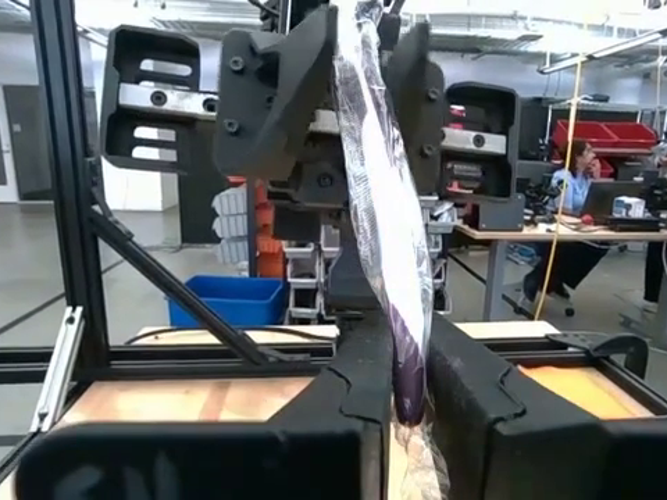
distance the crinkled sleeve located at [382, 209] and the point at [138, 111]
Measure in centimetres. Approx. 12.8 cm.
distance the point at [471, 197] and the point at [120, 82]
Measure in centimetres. Approx. 16.3 cm.
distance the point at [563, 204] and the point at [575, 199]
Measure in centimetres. Approx. 10.4 cm.
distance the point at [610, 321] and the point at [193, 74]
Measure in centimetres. Approx. 329.9 cm.
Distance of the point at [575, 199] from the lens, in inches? Approx. 101.2 in.
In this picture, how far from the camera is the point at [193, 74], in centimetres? Approx. 19.7 cm.
